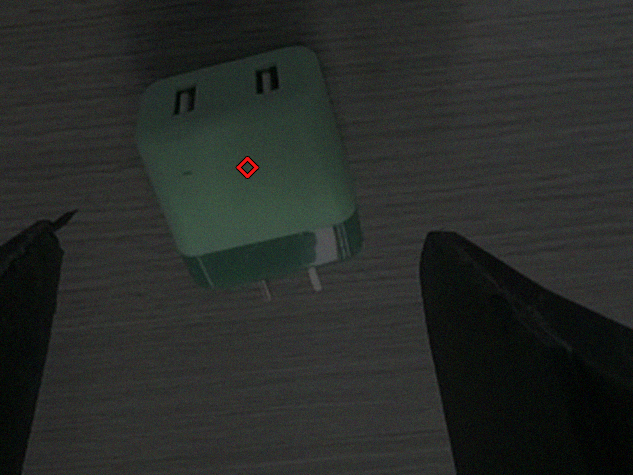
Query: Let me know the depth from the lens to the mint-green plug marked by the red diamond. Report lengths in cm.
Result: 15.8 centimeters
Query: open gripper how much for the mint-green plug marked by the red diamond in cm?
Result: 4.0 centimeters
